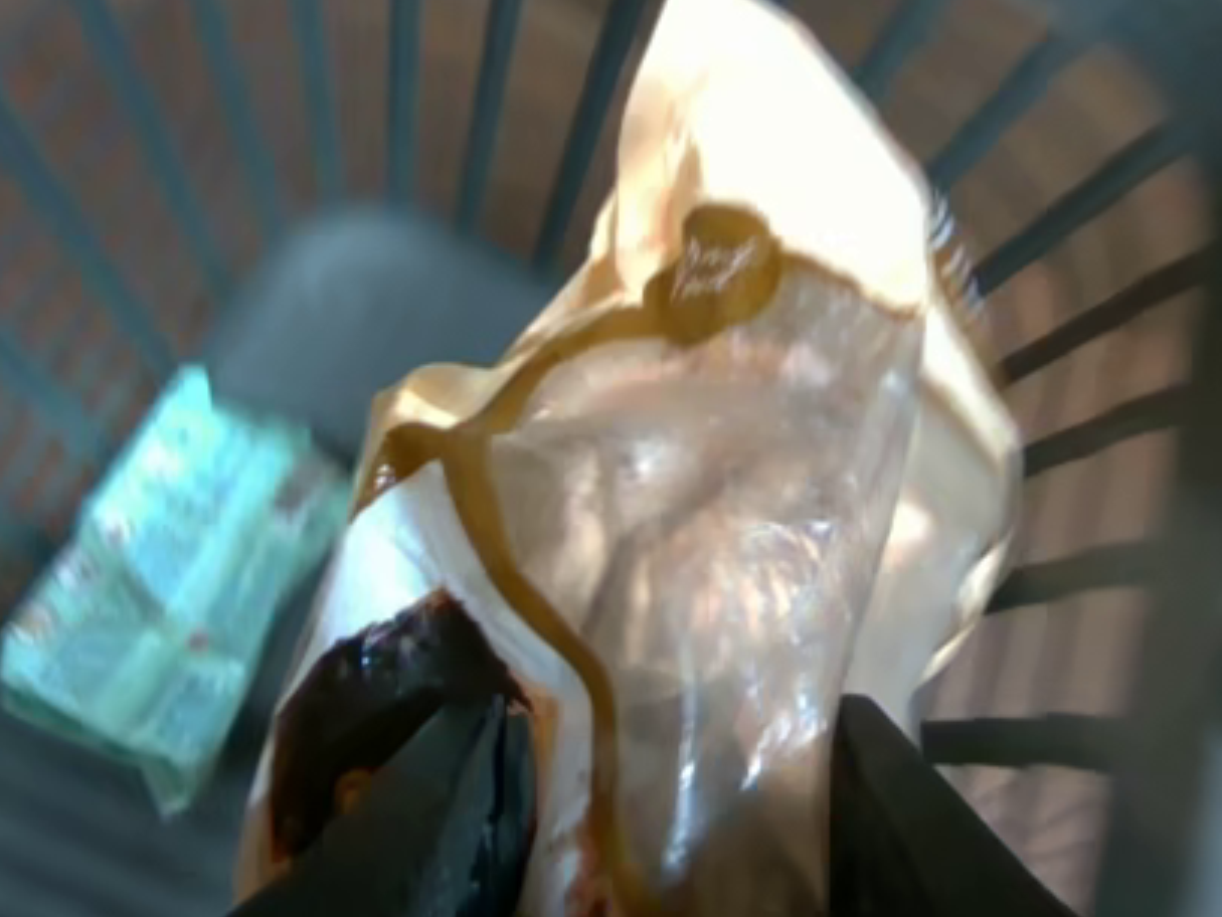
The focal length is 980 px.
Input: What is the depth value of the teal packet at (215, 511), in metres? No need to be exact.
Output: 0.33 m.
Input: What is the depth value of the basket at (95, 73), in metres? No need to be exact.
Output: 0.24 m.
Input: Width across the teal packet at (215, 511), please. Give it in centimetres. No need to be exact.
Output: 7 cm.
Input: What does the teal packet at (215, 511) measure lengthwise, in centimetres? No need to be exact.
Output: 12 cm.
